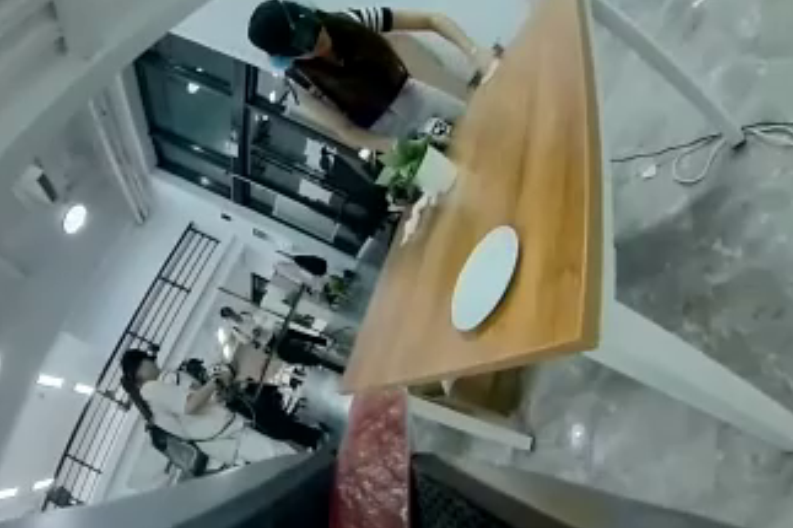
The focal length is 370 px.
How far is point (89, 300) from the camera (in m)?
6.410
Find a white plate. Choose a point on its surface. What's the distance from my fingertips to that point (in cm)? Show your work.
Where the fingertips would meet: at (349, 455), depth ≈ 10.7 cm
White plate: at (492, 268), depth ≈ 50.9 cm
Forward = object depth − fingertip depth = 50.9 − 10.7 = 40.2 cm
Right of the fingertips ≈ 17.5 cm
Down from the fingertips ≈ -7.0 cm
Straight-line distance = √(forward² + right² + down²) = √(40.2² + 17.5² + (-7.0)²) = 44.4 cm
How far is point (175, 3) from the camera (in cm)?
212.9
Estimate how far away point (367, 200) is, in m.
3.988
